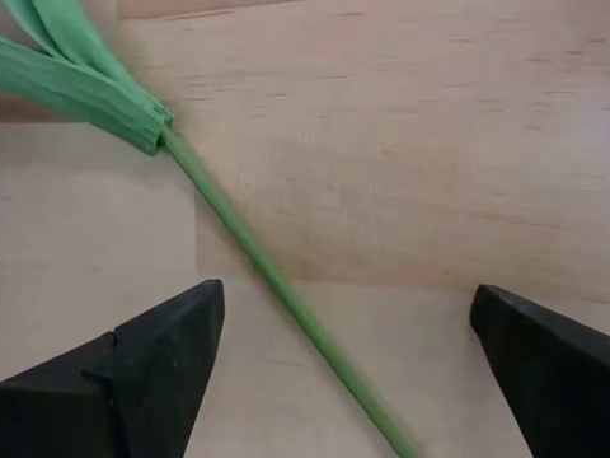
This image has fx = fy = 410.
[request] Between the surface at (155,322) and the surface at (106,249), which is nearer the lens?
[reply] surface at (155,322)
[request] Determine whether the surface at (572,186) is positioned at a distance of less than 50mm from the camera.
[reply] No.
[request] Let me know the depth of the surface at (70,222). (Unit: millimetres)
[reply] 129
